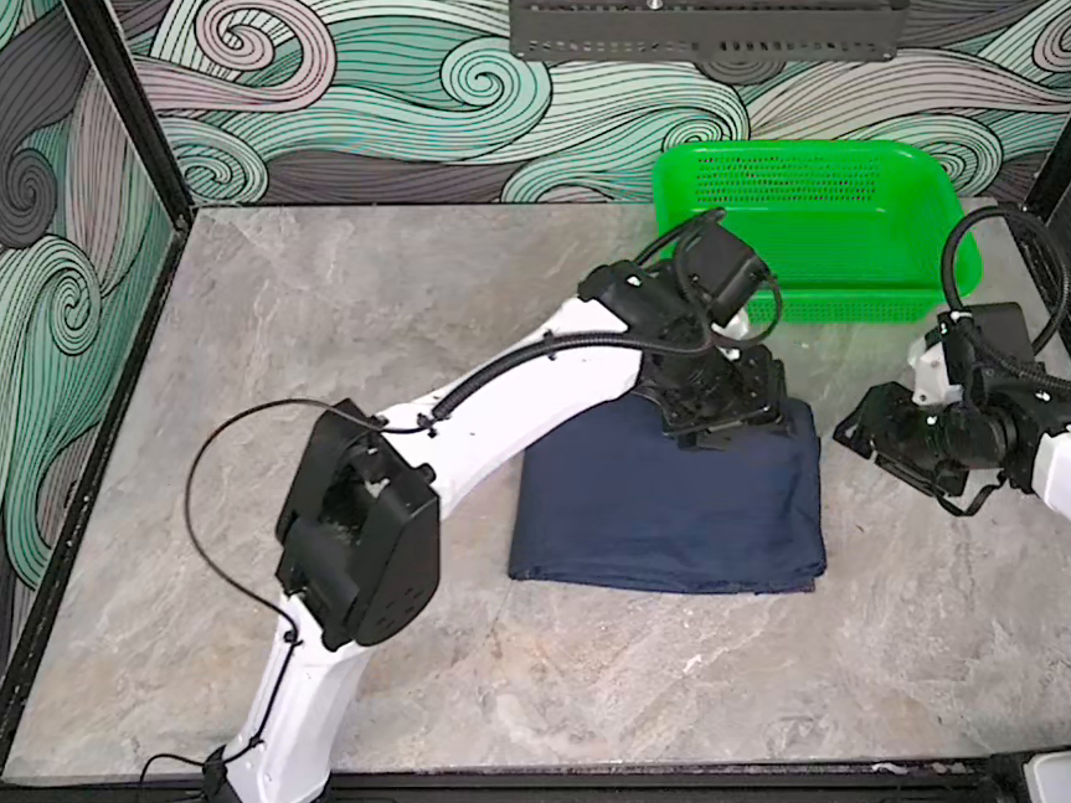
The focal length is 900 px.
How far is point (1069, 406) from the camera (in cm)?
61.8
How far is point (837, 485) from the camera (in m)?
0.974
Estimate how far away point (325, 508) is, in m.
0.547
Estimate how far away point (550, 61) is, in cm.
113.2
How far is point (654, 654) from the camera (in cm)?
85.8
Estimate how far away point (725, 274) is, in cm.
68.5
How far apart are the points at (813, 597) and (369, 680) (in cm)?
43.6
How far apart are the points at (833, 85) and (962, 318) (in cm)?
53.9
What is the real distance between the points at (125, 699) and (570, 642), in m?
0.413
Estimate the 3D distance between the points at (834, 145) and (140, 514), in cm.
95.7
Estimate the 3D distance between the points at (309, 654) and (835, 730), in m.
0.507
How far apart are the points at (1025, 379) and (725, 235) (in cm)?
23.8
